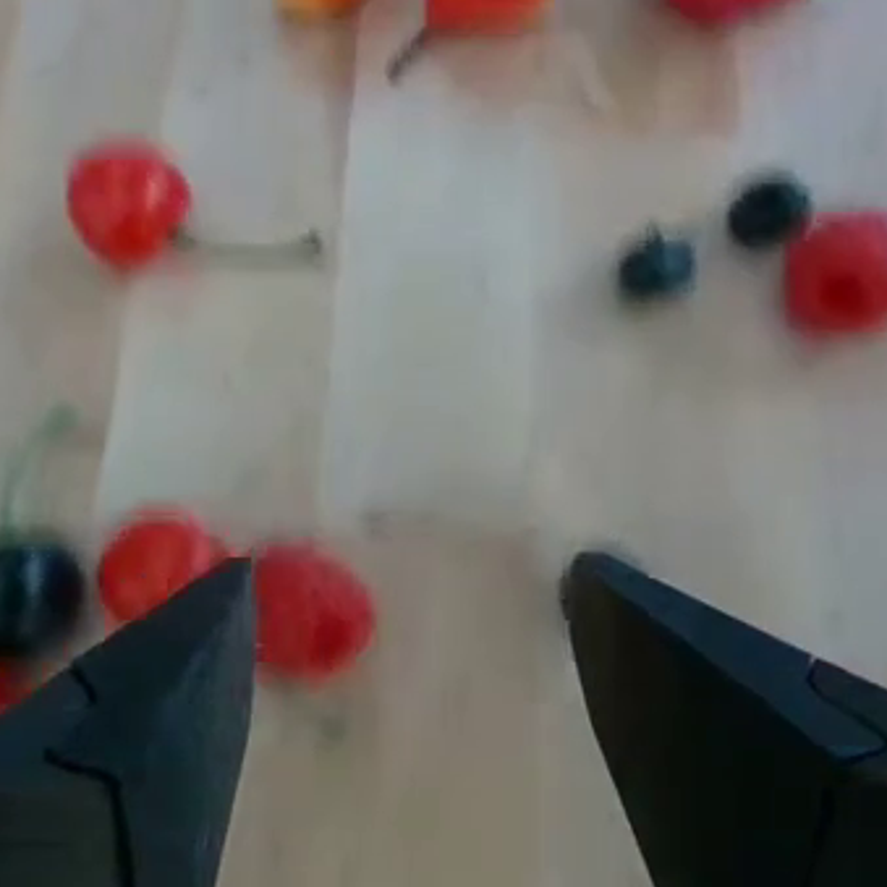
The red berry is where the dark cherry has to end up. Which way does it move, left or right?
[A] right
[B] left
[A]
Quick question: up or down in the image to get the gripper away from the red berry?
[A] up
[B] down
[A]
